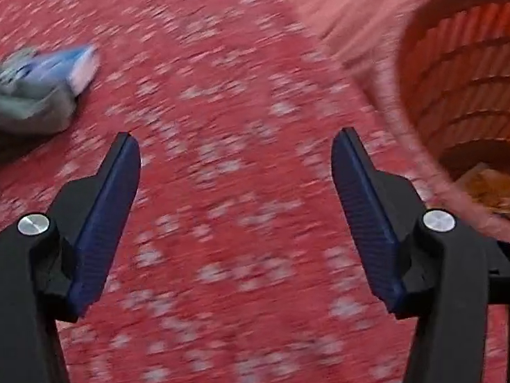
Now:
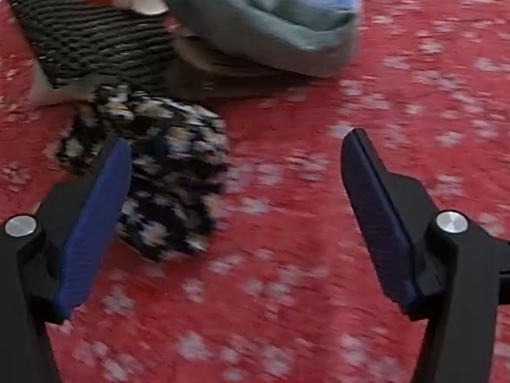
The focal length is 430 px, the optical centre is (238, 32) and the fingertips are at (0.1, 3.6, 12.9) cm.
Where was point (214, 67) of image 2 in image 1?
out of view
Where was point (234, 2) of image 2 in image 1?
out of view
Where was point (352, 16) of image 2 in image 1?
[62, 84]
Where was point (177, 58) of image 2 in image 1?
out of view
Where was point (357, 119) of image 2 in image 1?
[78, 159]
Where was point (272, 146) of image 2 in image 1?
[24, 188]
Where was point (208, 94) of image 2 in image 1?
out of view
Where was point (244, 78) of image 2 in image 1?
[2, 145]
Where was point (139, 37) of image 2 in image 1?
out of view
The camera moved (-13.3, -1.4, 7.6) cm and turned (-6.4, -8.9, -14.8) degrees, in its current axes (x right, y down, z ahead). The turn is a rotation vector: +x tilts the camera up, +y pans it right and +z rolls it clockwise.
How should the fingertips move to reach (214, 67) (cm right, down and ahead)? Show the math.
Same point in image 1: out of view, so can't triangulate
Estimated depth ~ 19.7 cm
Right of the camera = (x - centre x) * depth / focal length = (214 - 238) * 19.7 / 430 = -1.1 cm
Down from the camera = (y - centre y) * depth / focal length = (67 - 32) * 19.7 / 430 = 1.6 cm
From the fingertips = (right, down, depth) - fingertips = (-1.1, 1.6, 19.7) - (0.1, 3.6, 12.9) = (-1.2, -2.0, 6.8) cm
Is that point where the fingertips would close? no
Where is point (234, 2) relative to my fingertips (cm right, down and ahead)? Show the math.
Same point in image 1: out of view, so can't triangulate
Estimated depth ~ 20.1 cm
Right of the camera = (x - centre x) * depth / focal length = (234 - 238) * 20.1 / 430 = -0.2 cm
Down from the camera = (y - centre y) * depth / focal length = (2 - 32) * 20.1 / 430 = -1.4 cm
From the fingertips = (right, down, depth) - fingertips = (-0.2, -1.4, 20.1) - (0.1, 3.6, 12.9) = (-0.3, -5.0, 7.2) cm
Is that point where the fingertips would close? no
